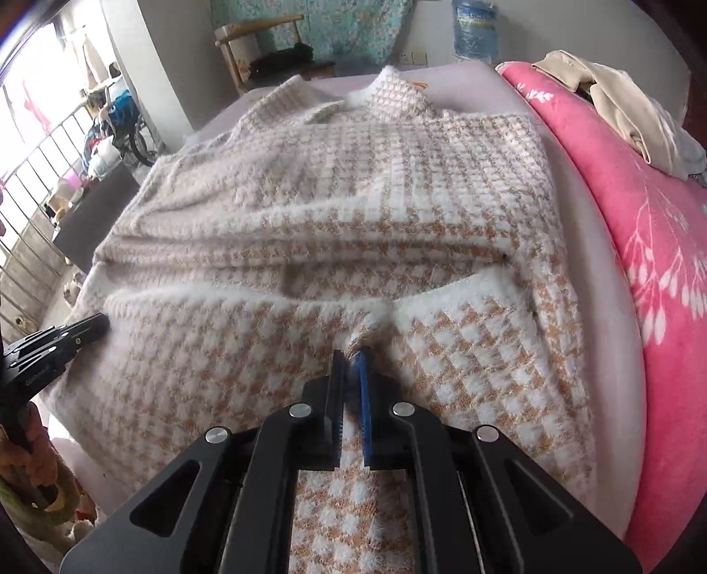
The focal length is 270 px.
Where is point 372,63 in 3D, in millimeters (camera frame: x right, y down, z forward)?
(132, -1386, 1222)

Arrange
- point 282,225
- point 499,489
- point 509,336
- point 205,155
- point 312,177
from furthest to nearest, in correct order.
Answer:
point 205,155
point 312,177
point 282,225
point 509,336
point 499,489

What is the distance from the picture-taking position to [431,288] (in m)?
0.14

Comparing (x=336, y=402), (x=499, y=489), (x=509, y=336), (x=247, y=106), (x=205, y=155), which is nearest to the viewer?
(x=499, y=489)

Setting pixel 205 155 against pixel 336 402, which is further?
pixel 205 155

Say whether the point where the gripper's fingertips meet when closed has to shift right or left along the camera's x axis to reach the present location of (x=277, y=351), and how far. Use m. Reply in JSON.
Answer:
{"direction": "left", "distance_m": 0.036}

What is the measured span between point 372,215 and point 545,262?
10.0cm

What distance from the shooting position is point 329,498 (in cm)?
9.5

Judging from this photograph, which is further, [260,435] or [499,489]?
[260,435]

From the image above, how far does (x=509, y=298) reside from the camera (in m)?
0.12

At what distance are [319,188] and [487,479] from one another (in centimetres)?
19.0

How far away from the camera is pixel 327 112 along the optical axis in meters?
0.28

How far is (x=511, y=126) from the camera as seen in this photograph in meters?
0.19

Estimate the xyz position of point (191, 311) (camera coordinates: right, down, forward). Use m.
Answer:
(-0.087, 0.011, 0.132)

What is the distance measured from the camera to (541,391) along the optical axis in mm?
94

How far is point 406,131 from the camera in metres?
0.21

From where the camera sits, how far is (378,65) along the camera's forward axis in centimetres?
123.3

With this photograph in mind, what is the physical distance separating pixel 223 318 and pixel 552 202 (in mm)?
217

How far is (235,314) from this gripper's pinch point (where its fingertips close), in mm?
65

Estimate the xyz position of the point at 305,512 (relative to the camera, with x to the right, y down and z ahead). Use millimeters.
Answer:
(-21, 100, 93)

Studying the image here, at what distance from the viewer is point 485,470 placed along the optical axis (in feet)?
0.17

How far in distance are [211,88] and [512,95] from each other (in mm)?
1686

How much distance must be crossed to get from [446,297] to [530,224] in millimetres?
72

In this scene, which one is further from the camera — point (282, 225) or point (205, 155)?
point (205, 155)

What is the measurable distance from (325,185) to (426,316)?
0.12m

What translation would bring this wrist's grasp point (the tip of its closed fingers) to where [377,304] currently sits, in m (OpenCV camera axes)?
(0.012, -0.030, 0.008)

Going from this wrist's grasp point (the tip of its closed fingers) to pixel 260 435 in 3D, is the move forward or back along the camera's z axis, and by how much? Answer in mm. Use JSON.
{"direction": "back", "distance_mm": 63}
